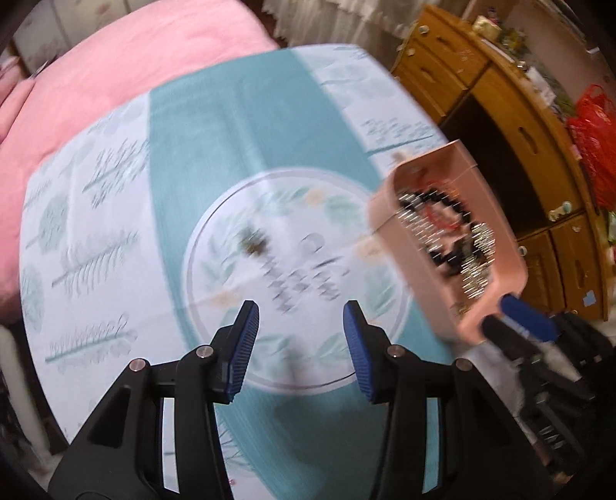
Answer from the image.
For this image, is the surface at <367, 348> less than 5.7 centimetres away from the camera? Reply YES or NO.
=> NO.
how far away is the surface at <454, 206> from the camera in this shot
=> Approximately 21.2 centimetres.
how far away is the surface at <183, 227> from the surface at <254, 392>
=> Approximately 15.7 centimetres.
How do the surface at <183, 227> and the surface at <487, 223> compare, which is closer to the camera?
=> The surface at <183, 227>.
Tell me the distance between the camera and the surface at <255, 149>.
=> Approximately 22.5 centimetres.
